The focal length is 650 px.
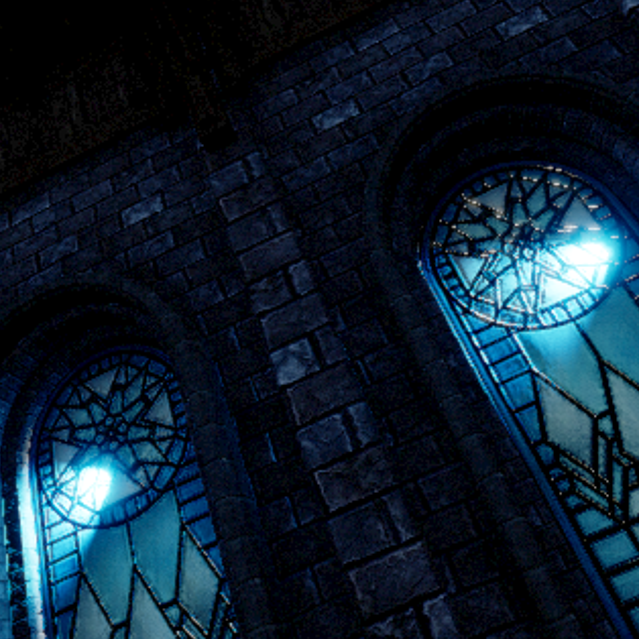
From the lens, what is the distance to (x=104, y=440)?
4.51 meters

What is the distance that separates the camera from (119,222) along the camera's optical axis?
4.67 m

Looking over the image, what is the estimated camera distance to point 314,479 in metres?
3.57

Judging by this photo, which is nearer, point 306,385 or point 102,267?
point 306,385

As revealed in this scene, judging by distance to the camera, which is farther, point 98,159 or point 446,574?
point 98,159

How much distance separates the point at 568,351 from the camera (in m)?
3.91

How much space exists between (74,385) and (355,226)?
2.35 metres

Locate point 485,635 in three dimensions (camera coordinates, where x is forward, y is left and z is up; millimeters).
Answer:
(3195, -735, -1392)

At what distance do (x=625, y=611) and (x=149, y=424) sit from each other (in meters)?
2.90

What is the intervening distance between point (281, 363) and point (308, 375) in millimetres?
182

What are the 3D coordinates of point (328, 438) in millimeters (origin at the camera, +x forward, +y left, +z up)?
(3628, -39, -614)

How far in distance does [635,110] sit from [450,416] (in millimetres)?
2029

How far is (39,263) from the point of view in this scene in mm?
4731

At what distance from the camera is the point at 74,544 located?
14.1 feet

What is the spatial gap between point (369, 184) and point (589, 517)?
2.14m

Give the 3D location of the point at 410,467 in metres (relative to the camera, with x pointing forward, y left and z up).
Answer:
(3.53, -0.46, -0.74)

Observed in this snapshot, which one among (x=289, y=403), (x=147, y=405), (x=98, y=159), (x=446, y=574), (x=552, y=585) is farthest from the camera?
(x=98, y=159)

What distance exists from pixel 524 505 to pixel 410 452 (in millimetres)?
596

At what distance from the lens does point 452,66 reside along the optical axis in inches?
172

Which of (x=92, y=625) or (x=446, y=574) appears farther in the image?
(x=92, y=625)

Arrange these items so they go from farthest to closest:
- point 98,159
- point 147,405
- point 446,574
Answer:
point 98,159 > point 147,405 > point 446,574

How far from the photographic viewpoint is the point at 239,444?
3.82 m

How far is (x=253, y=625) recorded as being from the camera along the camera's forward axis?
320 cm
